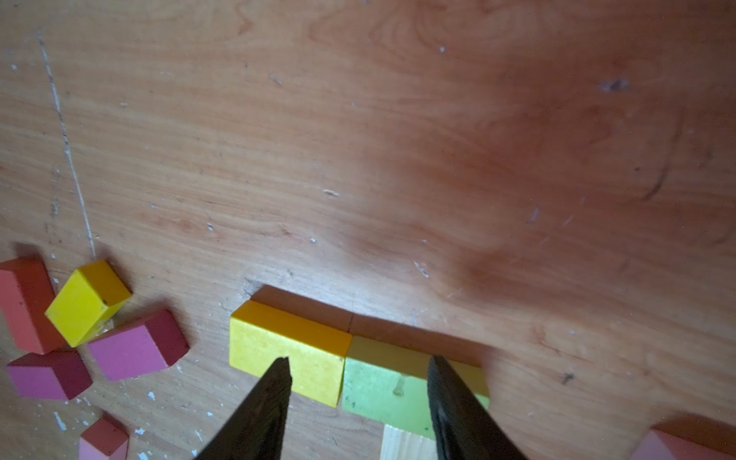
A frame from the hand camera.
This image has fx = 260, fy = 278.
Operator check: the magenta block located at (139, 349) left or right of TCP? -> left
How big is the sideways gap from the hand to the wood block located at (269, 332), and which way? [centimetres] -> left 4.5 cm
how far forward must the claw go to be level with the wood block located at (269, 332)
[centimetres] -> roughly 2.6 cm
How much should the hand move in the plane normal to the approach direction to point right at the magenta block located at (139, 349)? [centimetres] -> left 13.4 cm / down 4.3 cm
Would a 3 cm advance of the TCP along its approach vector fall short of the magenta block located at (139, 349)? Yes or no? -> yes
